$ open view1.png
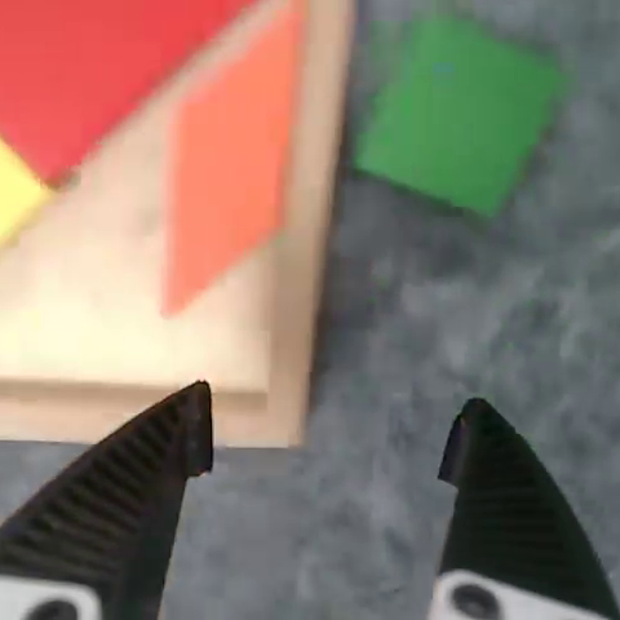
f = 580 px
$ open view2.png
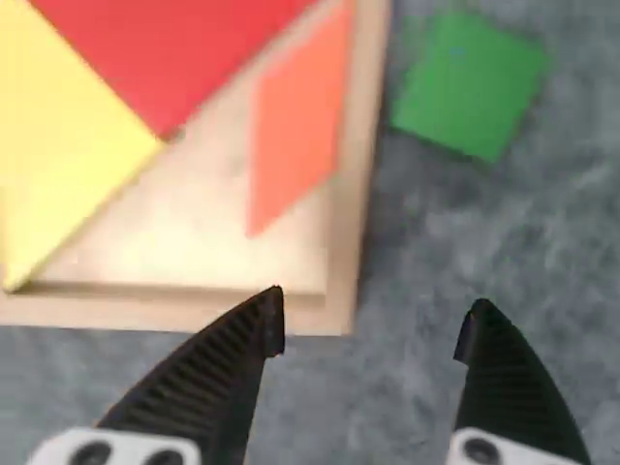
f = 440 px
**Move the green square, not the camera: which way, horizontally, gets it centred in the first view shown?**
left

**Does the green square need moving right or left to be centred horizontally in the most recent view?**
left

